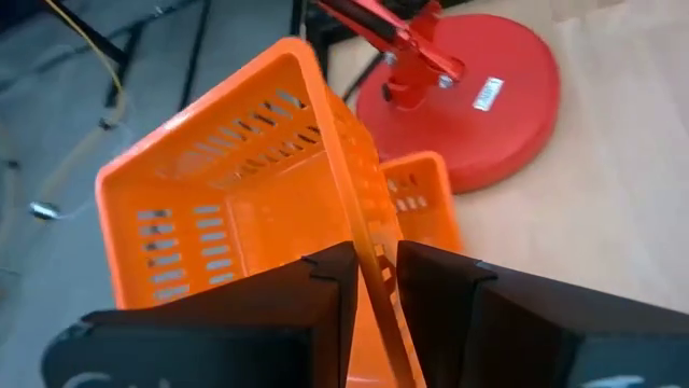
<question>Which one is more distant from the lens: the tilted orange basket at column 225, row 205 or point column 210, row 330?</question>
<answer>The tilted orange basket at column 225, row 205 is further.</answer>
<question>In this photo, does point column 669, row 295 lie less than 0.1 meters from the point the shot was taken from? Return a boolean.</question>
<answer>false</answer>
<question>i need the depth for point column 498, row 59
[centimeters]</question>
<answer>The camera is 21.0 centimeters from point column 498, row 59.</answer>
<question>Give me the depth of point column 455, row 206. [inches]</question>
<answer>It's about 8.6 inches away.</answer>
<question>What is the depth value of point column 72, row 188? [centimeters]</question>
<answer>I'd estimate 172.9 centimeters.</answer>
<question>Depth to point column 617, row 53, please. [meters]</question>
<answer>The depth is 0.214 meters.</answer>
